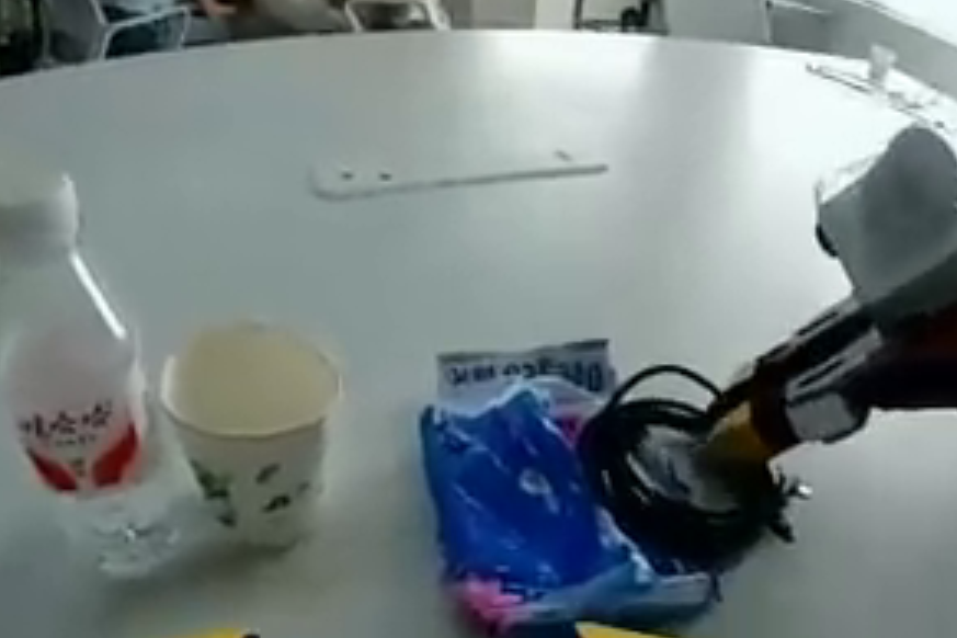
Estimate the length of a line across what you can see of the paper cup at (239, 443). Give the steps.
Real span ≈ 8.7 cm
Edge pixels: (225, 524), (262, 324)
Span in the image = √((262 − 225)² + (524 − 324)²) = 203 px
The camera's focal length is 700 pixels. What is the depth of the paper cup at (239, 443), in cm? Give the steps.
Distance = focal length × real span / span in the image = 700 × 8.7 / 203 = 30.0 cm
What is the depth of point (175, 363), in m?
0.276
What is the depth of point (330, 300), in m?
0.454
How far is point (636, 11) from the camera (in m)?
2.917
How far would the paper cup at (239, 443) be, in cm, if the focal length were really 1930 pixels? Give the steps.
Distance = focal length × real span / span in the image = 1930 × 8.7 / 203 = 82.7 cm
